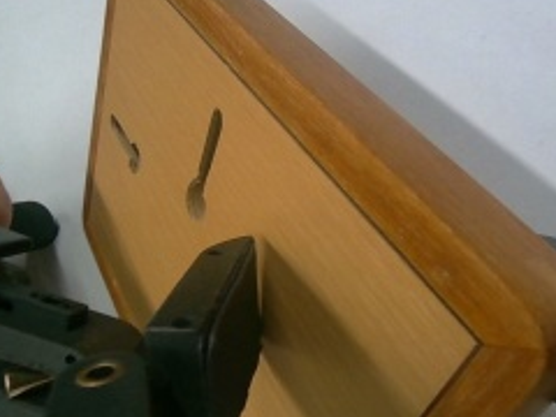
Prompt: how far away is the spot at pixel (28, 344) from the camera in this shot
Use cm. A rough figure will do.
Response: 14cm.

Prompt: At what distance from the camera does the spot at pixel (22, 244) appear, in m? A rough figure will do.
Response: 0.18m.

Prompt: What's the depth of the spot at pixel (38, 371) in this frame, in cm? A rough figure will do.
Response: 15cm.

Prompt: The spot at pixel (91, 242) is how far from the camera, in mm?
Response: 222mm.

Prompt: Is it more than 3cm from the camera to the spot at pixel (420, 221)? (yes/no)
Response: Yes.

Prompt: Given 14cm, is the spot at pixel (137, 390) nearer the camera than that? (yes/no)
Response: Yes.

